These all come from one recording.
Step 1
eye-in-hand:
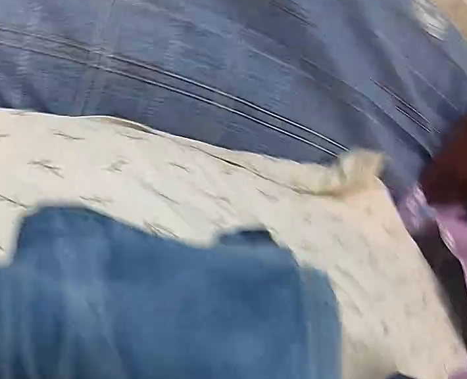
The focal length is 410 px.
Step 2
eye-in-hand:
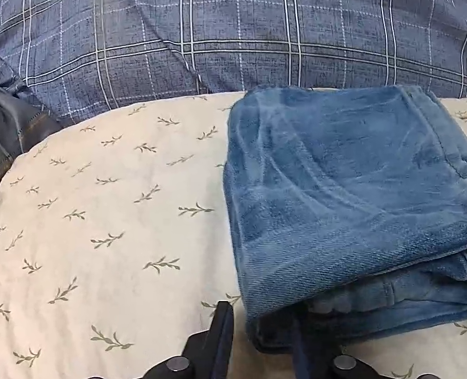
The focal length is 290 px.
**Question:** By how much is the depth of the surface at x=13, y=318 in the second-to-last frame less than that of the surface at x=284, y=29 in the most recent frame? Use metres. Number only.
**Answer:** 0.288

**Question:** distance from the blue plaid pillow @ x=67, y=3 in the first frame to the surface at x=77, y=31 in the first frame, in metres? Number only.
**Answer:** 0.028

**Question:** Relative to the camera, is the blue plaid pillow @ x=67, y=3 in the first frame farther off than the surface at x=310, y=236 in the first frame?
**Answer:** no

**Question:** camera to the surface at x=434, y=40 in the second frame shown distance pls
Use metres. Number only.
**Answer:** 0.453

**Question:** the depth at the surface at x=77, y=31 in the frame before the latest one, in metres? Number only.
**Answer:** 0.320

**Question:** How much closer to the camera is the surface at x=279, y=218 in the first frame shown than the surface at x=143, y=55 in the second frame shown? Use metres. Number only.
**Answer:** 0.092

